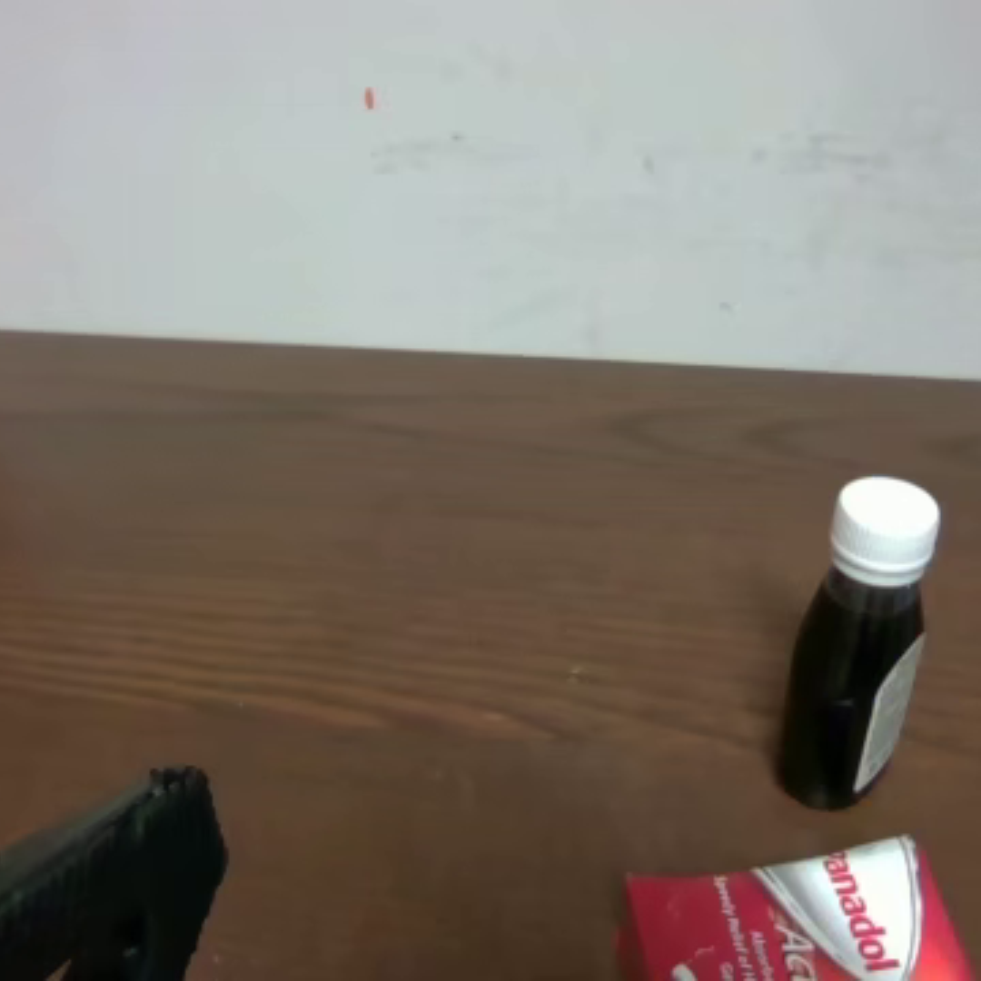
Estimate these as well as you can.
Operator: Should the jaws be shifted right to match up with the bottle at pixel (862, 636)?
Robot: Yes
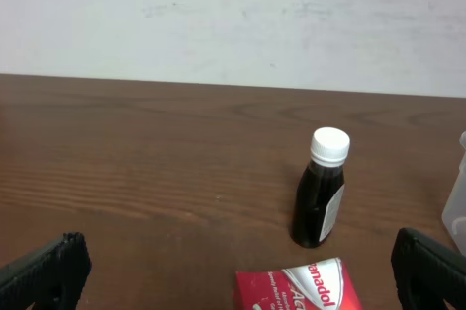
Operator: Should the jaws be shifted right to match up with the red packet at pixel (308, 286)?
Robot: Yes
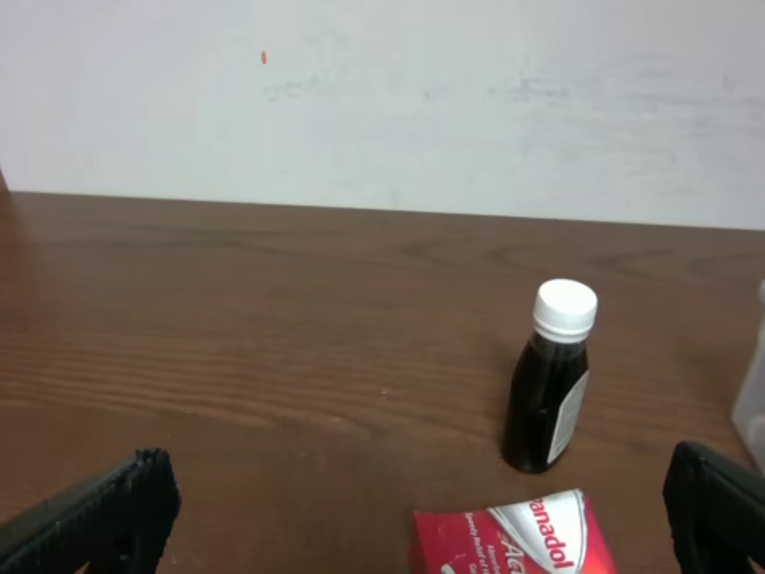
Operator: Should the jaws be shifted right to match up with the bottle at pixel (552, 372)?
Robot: Yes
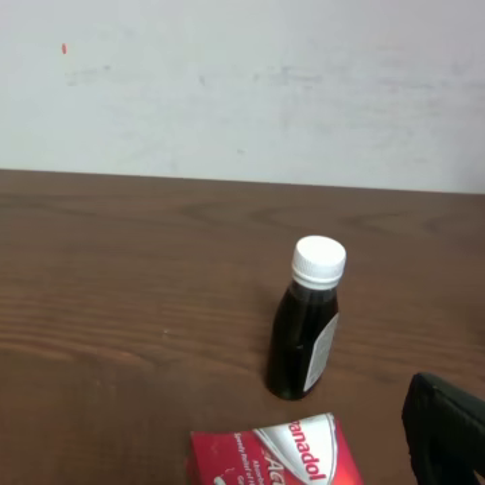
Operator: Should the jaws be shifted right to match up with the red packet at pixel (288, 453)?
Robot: Yes
